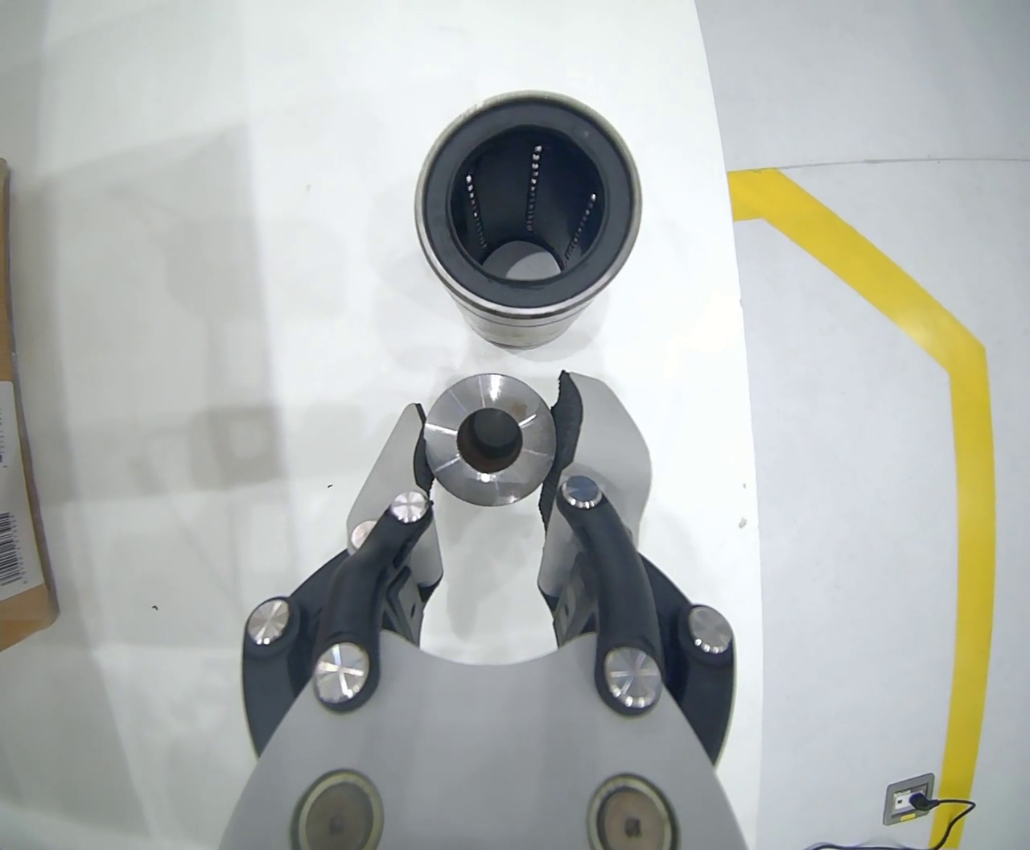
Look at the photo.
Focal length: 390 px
What's the distance between the small steel bushing at (491, 439) and the larger linear bearing at (525, 312), in cm?

3.5 cm

Ignore everything else; how wide is the small steel bushing, in cm?

3.5 cm

So how far away from us is the small steel bushing in this picture, in cm?

10.3 cm

Need depth of the larger linear bearing from the camera. (in cm)

8.6 cm

